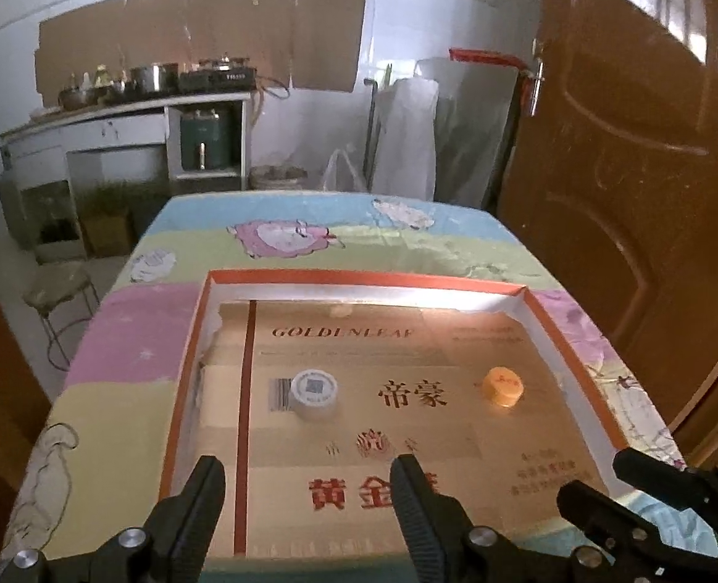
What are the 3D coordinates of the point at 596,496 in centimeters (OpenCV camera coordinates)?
(10.5, 7.9, 12.0)

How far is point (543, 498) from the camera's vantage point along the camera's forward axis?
19.6 centimetres

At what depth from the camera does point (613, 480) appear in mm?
205

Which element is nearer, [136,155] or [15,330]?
[15,330]

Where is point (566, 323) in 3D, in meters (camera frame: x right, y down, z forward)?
(0.236, 0.025, 0.383)

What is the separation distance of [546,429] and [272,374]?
20.5 cm

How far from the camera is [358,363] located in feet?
0.878

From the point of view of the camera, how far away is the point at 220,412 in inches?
8.32

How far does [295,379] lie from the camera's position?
0.228 metres

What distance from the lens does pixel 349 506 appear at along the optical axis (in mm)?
178

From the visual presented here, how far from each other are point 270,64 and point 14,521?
2073 mm

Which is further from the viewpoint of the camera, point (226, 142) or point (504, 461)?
point (226, 142)

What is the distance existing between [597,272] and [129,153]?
1945mm

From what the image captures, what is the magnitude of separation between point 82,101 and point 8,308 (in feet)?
3.262

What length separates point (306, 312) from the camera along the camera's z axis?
0.314 m

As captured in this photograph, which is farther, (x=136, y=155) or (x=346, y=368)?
(x=136, y=155)

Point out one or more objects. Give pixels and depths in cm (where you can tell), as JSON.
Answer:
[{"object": "brown door", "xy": [653, 180]}, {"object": "cartoon-print tablecloth", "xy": [116, 354], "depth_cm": 24.1}, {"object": "shallow orange-rimmed cardboard tray", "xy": [542, 314], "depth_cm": 32.7}, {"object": "orange round cap", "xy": [502, 385], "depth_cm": 25.4}, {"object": "stool", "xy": [58, 298], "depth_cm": 88.3}, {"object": "white round cap", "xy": [314, 389], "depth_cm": 22.3}]

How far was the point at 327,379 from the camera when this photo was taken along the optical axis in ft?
0.759
